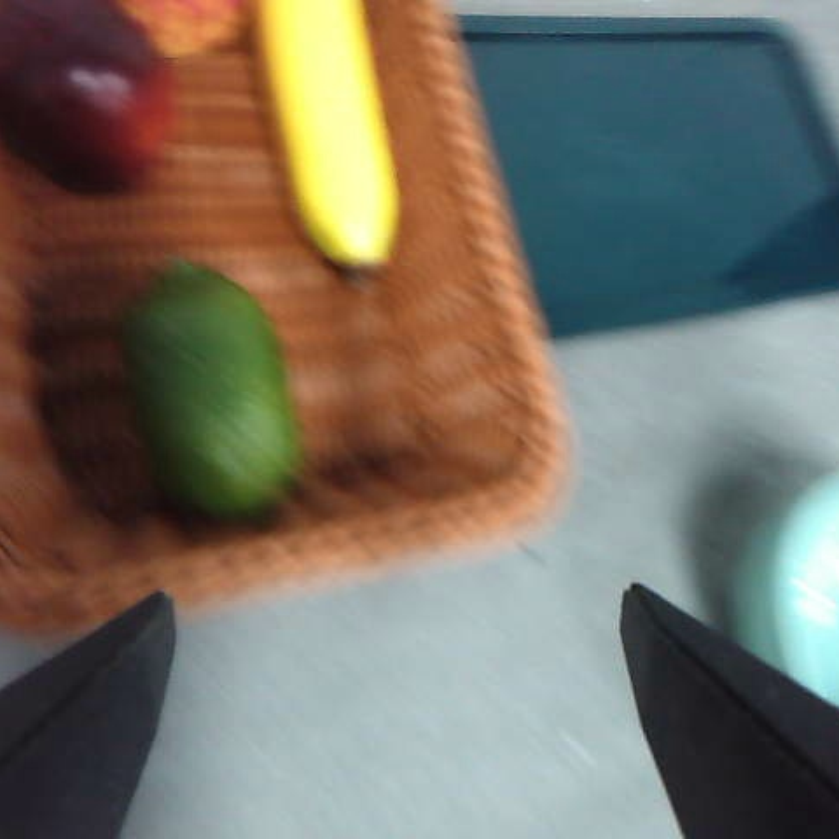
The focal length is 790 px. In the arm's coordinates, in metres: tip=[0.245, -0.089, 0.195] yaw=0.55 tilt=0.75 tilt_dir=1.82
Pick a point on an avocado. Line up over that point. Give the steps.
Avocado: at (210, 390)
Spot straight below the gripper: (274, 670)
Offset right in the image ≈ -0.031 m
Offset up in the image ≈ 0.076 m
Image right, in the arm's axes = (cos(yaw), sin(yaw)) = (cos(0.55), sin(0.55)) = (0.853, 0.523)
Image up, in the arm's axes = (-sin(yaw), cos(yaw)) = (-0.523, 0.853)
Move = offset right × image right + offset up × image up = -0.031 × (0.853, 0.523) + 0.076 × (-0.523, 0.853) = (-0.066, 0.049) m
Goal = tip + move = (0.245, -0.089) + (-0.066, 0.049) = (0.179, -0.040) m
Length of the move = √((-0.066)² + 0.049²) = 0.082 m
Lined up before moving (within 0.02 m)? 0.082 ≥ 0.02, so no
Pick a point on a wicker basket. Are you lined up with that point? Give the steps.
Wicker basket: at (511, 439)
Spot straight below the gripper: (274, 670)
Offset right in the image ≈ 0.073 m
Offset up in the image ≈ 0.076 m
Image right, in the arm's axes = (cos(yaw), sin(yaw)) = (cos(0.55), sin(0.55)) = (0.853, 0.523)
Image up, in the arm's axes = (-sin(yaw), cos(yaw)) = (-0.523, 0.853)
Move = offset right × image right + offset up × image up = 0.073 × (0.853, 0.523) + 0.076 × (-0.523, 0.853) = (0.023, 0.103) m
Goal = tip + move = (0.245, -0.089) + (0.023, 0.103) = (0.268, 0.014) m
Length of the move = √(0.023² + 0.103²) = 0.106 m
Lined up (within 0.02 m)? 0.106 ≥ 0.02, so no
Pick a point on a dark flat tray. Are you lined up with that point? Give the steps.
Dark flat tray: at (651, 166)
Spot straight below the gripper: (274, 670)
Offset right in the image ≈ 0.175 m
Offset up in the image ≈ 0.241 m
Image right, in the arm's axes = (cos(yaw), sin(yaw)) = (cos(0.55), sin(0.55)) = (0.853, 0.523)
Image up, in the arm's axes = (-sin(yaw), cos(yaw)) = (-0.523, 0.853)
Move = offset right × image right + offset up × image up = 0.175 × (0.853, 0.523) + 0.241 × (-0.523, 0.853) = (0.023, 0.297) m
Goal = tip + move = (0.245, -0.089) + (0.023, 0.297) = (0.268, 0.208) m
Length of the move = √(0.023² + 0.297²) = 0.298 m
Lined up (within 0.02 m)? 0.298 ≥ 0.02, so no
